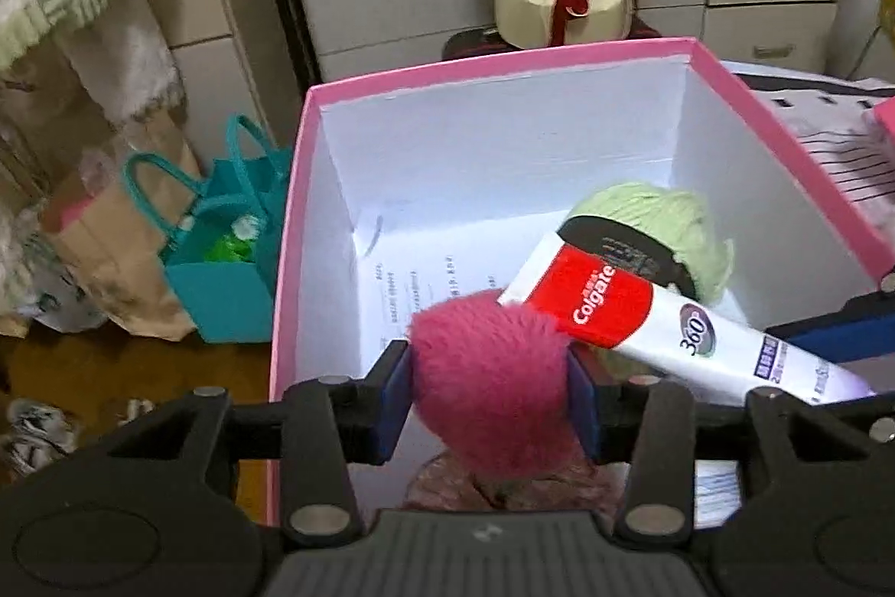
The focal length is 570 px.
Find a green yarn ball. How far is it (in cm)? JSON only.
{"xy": [670, 216], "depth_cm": 23.9}
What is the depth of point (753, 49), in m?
1.03
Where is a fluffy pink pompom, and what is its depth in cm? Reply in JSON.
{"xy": [487, 365], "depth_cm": 14.8}
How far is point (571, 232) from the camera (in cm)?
24.1
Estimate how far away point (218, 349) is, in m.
1.09
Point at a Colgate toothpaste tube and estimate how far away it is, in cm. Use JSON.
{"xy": [598, 303], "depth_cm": 16.4}
